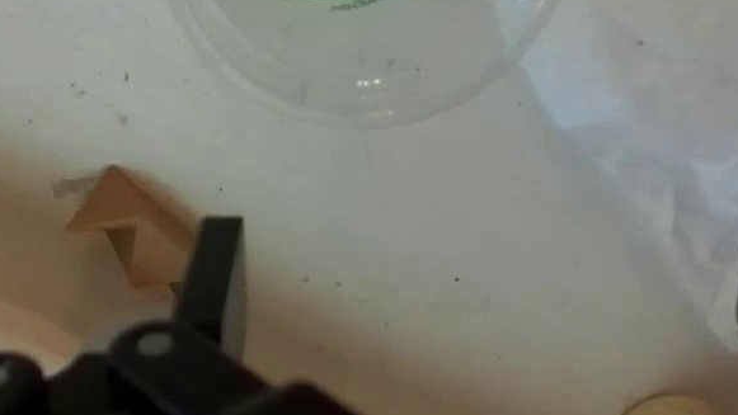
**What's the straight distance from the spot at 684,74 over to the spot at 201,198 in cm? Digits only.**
17.8

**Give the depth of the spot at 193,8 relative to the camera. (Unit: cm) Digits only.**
30.9

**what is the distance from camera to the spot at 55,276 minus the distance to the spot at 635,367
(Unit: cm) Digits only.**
-6.9

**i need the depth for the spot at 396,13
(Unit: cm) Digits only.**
32.2

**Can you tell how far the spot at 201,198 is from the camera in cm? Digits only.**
34.3

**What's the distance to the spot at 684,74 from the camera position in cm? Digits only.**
33.0

